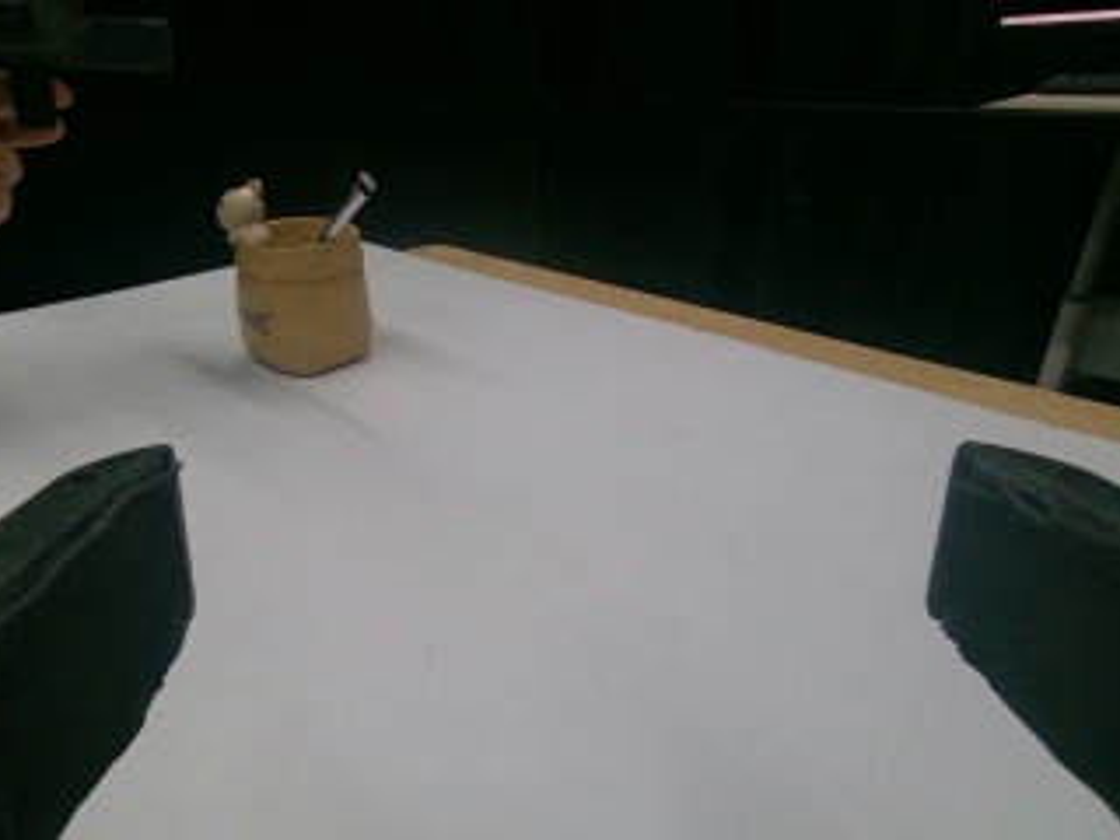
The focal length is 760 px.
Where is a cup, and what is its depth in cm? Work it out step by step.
Pixel: (302, 274)
Opposite edges: (238, 300), (364, 293)
Span in pixels = sqrt((364 - 238)^2 + (300 - 293)^2) = 126 px
Physical span ≈ 7.2 cm
Depth = focal length * physical span / span in pixels = 760 * 7.2 / 126 = 43.4 cm
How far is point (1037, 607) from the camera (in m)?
0.072
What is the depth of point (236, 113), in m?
0.905
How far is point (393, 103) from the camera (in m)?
1.108
